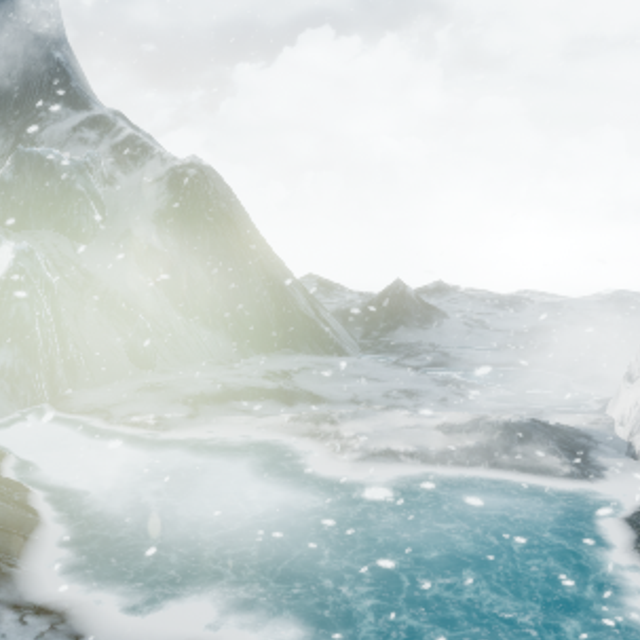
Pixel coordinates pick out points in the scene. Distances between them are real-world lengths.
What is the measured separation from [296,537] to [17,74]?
43448 mm

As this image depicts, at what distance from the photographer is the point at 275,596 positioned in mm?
9709

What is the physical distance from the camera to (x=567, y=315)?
55734 millimetres

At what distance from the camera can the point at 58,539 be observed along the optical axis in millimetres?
10821

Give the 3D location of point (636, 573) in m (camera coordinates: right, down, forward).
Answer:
(4.47, 3.58, 10.77)

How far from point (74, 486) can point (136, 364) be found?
12211 millimetres

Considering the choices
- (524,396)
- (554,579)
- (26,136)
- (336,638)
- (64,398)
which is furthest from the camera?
(26,136)

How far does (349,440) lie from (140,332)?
13.0 m

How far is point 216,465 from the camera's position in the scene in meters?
16.0

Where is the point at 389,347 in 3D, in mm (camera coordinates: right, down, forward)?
(3617, 1335, 38292)

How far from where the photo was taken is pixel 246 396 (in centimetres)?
2140

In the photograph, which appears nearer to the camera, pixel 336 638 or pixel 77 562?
pixel 336 638

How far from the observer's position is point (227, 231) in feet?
115

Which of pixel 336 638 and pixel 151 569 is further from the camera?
pixel 151 569

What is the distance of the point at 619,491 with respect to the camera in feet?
48.4

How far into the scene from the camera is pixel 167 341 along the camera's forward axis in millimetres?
27697

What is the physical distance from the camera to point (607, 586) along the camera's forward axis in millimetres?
10628

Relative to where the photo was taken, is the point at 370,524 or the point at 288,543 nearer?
the point at 288,543

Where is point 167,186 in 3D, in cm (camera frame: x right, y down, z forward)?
(-837, -731, 3553)

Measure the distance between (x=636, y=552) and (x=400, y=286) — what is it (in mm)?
36610

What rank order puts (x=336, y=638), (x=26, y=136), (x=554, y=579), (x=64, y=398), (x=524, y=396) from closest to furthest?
(x=336, y=638)
(x=554, y=579)
(x=64, y=398)
(x=524, y=396)
(x=26, y=136)

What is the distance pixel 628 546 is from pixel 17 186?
2789cm

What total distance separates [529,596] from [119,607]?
5.66 meters
